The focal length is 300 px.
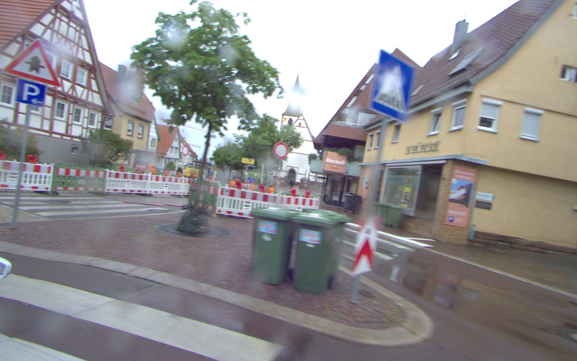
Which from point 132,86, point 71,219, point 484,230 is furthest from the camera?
point 484,230

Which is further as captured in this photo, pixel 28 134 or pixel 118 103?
pixel 118 103

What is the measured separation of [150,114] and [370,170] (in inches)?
1020

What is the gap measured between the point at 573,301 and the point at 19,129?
25387 millimetres

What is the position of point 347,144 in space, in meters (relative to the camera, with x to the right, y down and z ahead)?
(5.66, -4.17, 29.16)

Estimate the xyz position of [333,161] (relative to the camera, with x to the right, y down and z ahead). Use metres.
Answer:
(3.85, -2.26, 25.94)

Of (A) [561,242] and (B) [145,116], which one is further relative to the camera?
(B) [145,116]

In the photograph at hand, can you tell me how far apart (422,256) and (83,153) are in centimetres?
2302

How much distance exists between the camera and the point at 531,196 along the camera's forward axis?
12.6 metres

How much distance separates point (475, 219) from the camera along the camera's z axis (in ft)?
40.9

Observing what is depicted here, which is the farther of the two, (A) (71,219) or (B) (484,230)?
(B) (484,230)

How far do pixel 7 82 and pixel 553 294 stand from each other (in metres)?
25.1

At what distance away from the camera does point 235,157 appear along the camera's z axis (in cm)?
3138

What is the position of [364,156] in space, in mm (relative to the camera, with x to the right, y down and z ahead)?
(5740, -2392, 22726)

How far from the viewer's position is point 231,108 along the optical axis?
6.98 metres

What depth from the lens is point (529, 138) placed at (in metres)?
12.3

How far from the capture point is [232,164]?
3252 centimetres

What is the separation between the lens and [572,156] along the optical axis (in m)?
12.4

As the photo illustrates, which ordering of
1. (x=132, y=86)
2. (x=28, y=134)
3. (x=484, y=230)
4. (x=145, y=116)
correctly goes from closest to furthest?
1. (x=132, y=86)
2. (x=484, y=230)
3. (x=28, y=134)
4. (x=145, y=116)

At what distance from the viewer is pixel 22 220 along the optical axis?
6.66m

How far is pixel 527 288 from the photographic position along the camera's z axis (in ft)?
20.9

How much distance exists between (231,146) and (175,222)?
29.9 metres

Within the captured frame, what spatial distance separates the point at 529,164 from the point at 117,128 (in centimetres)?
3001
